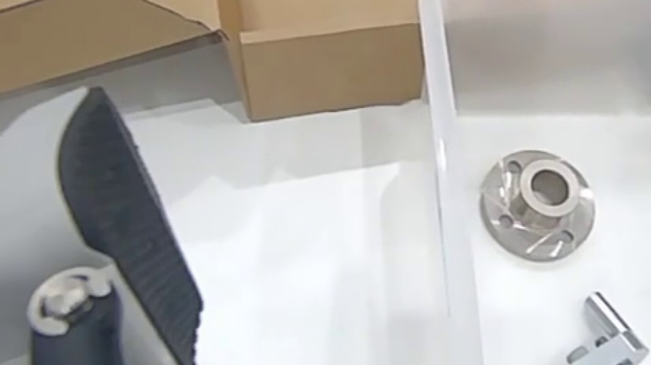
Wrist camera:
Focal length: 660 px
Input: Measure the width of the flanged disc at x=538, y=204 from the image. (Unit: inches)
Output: My estimate is 2.2 inches.
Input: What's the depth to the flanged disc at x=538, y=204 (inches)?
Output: The flanged disc at x=538, y=204 sits about 12.1 inches away.
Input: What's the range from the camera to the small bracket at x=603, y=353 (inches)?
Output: Around 11.0 inches.
